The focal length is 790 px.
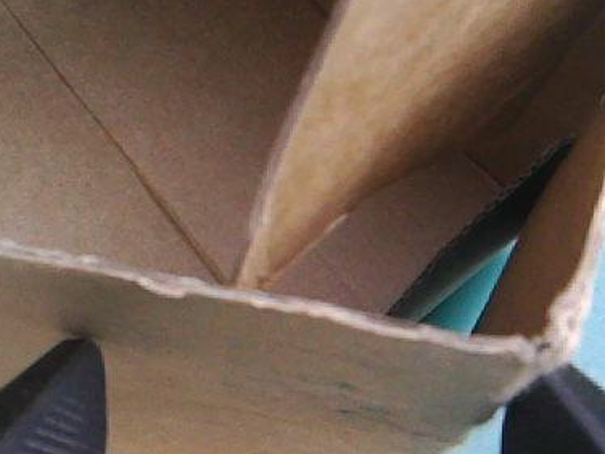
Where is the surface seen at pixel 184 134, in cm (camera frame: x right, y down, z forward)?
(-4.4, -3.5, 29.5)

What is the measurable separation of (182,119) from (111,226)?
4.8 cm

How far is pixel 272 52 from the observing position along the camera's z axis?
30.6 centimetres

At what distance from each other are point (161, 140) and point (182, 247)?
4.3 cm

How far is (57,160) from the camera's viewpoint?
0.293 metres

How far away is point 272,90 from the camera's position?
30.0 cm

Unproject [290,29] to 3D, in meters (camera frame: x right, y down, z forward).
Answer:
(-0.005, -0.077, 0.309)

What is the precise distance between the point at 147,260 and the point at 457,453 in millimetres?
122

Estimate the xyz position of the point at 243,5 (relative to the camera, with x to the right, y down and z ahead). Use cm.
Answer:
(-2.3, -8.8, 31.3)

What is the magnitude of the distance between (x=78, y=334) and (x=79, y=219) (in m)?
0.165

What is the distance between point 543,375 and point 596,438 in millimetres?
16

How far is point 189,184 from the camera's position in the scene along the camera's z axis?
28.7 cm

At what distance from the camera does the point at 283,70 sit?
0.303 m

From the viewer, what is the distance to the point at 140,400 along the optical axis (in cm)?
16.1

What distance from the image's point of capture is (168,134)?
29.5 cm

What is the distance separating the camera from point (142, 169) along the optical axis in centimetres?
29.0

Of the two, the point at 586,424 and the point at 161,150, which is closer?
the point at 586,424

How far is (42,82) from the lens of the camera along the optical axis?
1.002 feet

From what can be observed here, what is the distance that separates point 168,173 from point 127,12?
74 mm

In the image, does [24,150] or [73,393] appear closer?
[73,393]

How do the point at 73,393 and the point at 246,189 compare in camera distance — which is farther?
the point at 246,189
